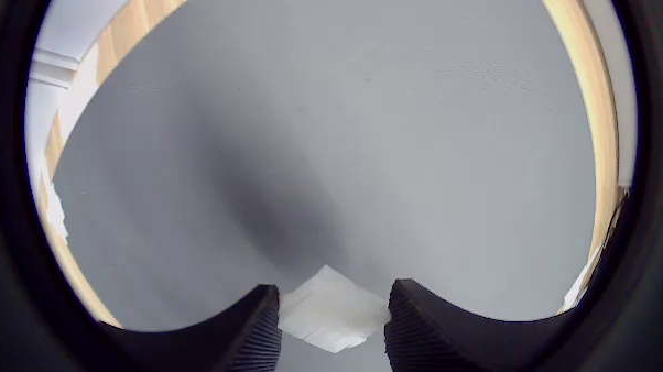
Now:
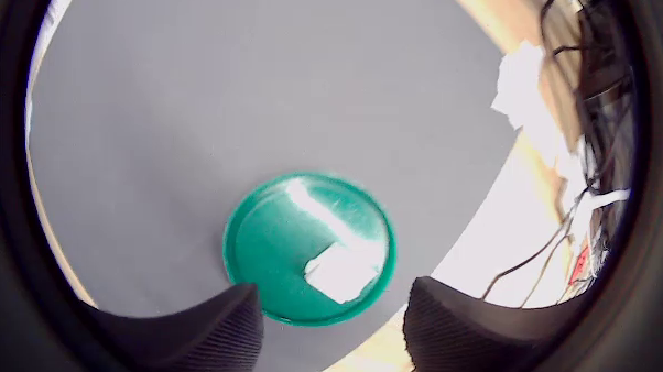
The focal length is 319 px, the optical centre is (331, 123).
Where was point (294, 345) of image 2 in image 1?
out of view
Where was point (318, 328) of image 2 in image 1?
out of view
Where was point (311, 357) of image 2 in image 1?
out of view
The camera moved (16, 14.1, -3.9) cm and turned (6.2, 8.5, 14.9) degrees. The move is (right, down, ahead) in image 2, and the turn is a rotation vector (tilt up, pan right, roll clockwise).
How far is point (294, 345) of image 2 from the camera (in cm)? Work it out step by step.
Match in image 1: out of view, so can't triangulate
Depth by eye ≈ 12.8 cm
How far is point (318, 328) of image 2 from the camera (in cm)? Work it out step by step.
Match in image 1: out of view, so can't triangulate
Depth by eye ≈ 13.3 cm
